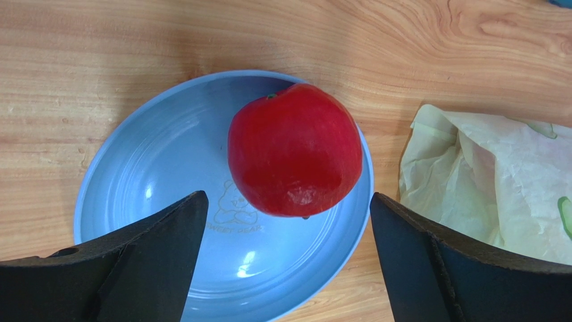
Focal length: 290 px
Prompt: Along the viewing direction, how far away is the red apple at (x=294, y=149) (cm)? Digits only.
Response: 13.9

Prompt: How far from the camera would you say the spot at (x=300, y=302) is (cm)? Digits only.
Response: 24.1

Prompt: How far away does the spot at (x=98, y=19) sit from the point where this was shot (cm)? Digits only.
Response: 14.9

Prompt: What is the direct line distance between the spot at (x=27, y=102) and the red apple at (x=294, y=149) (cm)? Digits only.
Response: 14.2

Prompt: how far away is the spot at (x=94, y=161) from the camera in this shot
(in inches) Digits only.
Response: 5.7

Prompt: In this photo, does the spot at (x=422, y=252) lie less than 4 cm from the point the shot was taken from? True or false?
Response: false

